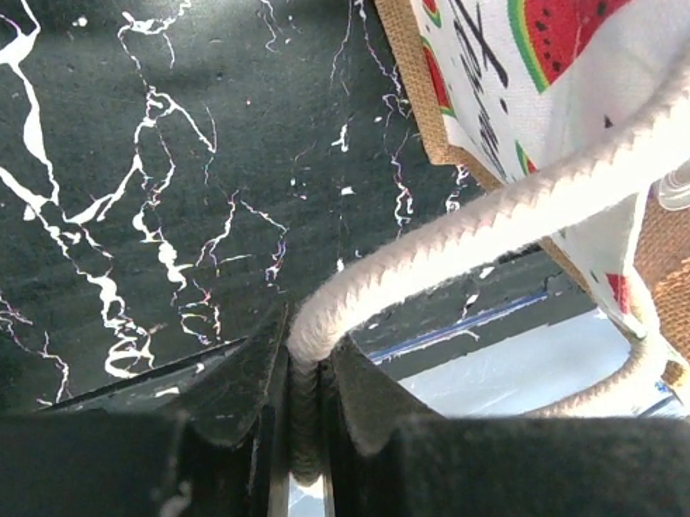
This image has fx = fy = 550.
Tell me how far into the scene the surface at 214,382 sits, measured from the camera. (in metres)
I'd estimate 0.089 m.
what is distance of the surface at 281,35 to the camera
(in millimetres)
About 209 mm.
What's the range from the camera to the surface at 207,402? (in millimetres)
The camera is 79 mm from the surface at 207,402.
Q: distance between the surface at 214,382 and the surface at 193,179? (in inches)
~6.5 in
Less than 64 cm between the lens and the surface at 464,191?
Yes
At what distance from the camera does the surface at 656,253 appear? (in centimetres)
I'd say 21.4 cm.
